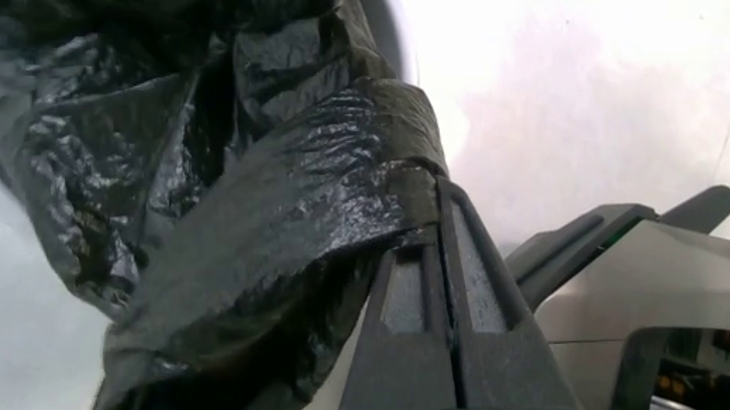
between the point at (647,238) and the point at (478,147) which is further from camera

point at (478,147)

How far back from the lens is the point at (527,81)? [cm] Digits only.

56.6

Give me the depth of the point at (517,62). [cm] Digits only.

56.2

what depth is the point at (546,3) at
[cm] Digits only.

57.6

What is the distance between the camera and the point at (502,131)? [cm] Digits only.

55.4

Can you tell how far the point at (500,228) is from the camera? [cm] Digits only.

55.2

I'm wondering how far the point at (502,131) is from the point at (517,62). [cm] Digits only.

9.1

